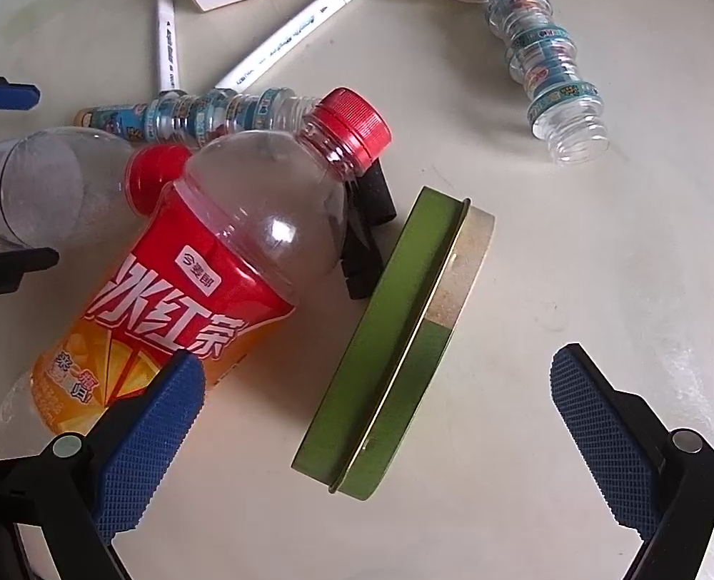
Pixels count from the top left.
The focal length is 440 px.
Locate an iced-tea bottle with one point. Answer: (202,282)
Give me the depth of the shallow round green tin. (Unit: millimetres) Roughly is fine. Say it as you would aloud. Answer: One hundred fourteen millimetres.
